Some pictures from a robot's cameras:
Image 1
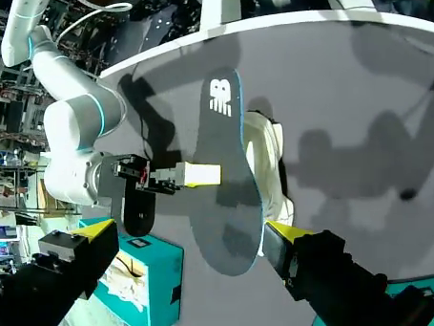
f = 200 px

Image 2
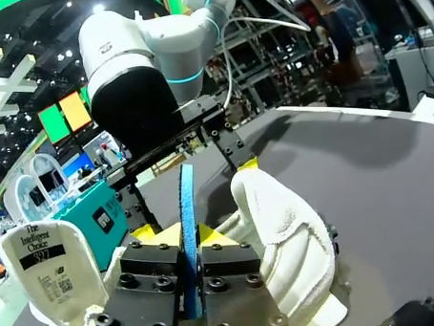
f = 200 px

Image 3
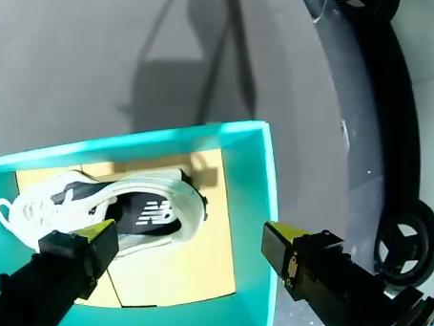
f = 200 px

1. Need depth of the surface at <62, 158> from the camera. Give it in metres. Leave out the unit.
0.157
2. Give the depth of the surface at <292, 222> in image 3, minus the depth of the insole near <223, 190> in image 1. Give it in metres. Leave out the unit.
0.125
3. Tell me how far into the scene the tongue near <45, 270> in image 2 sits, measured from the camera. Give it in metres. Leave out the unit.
0.080
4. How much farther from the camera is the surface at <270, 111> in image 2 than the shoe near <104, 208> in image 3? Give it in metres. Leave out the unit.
0.712
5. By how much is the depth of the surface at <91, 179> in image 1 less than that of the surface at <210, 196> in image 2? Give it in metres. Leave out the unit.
0.142
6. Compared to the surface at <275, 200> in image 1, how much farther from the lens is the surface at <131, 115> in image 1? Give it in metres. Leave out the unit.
0.313
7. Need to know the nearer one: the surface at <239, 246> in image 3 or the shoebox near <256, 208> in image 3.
shoebox near <256, 208> in image 3
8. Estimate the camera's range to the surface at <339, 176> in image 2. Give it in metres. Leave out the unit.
0.237
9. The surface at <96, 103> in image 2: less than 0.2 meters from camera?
Yes
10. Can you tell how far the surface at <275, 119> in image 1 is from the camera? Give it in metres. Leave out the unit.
0.429
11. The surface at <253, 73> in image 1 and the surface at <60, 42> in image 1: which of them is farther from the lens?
surface at <60, 42> in image 1
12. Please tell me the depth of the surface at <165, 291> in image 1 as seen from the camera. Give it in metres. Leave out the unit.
0.457
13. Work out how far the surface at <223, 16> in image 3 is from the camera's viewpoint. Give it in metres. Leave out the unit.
0.300
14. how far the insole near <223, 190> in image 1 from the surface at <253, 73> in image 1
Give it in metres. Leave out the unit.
0.349
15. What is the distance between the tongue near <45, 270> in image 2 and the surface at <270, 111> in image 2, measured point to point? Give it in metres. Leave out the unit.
0.923
